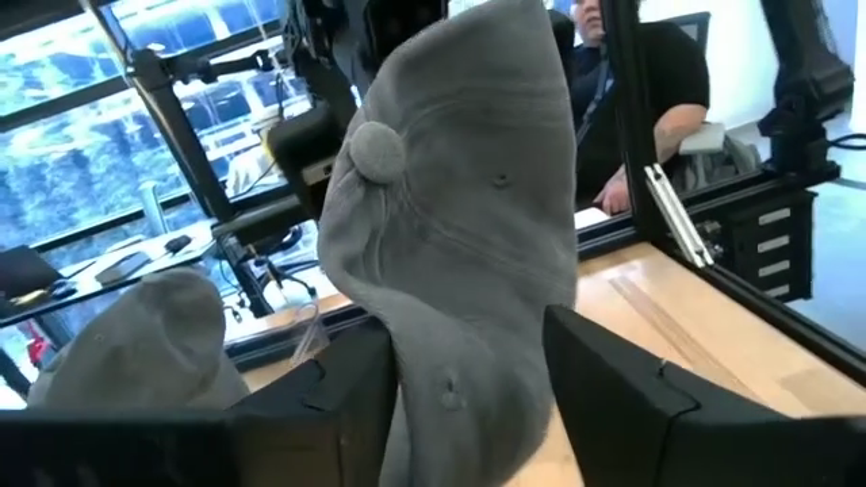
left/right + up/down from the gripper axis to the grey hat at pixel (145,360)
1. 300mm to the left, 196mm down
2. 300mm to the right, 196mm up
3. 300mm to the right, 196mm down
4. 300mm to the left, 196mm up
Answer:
1
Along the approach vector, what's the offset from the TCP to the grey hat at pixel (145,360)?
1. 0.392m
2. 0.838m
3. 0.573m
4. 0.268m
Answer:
4
